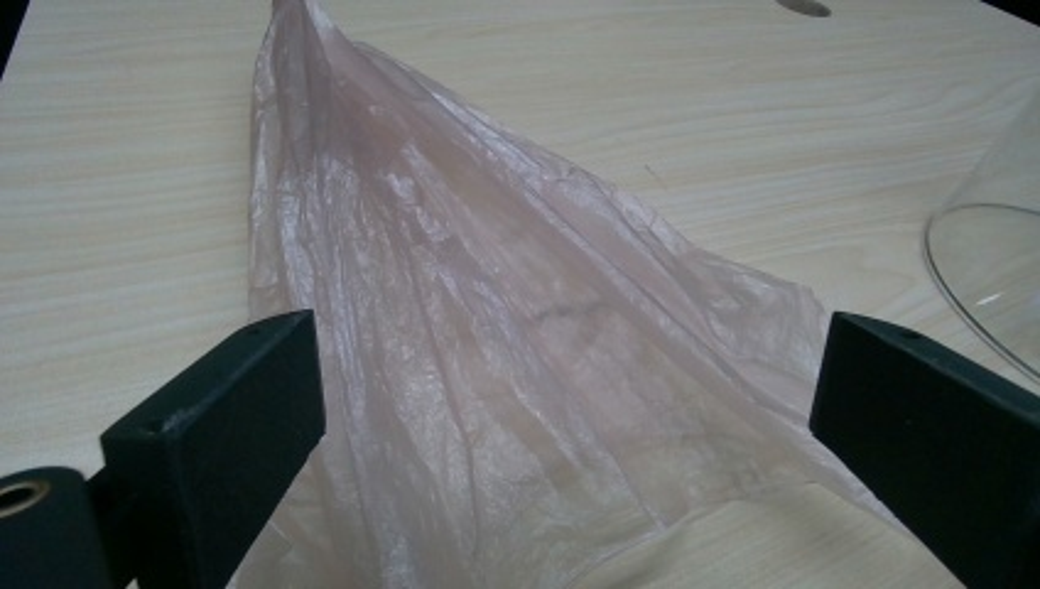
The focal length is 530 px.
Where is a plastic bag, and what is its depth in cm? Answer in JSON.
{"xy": [567, 364], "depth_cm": 17.7}
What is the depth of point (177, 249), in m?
0.191
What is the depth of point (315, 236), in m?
0.193
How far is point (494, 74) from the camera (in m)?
0.306
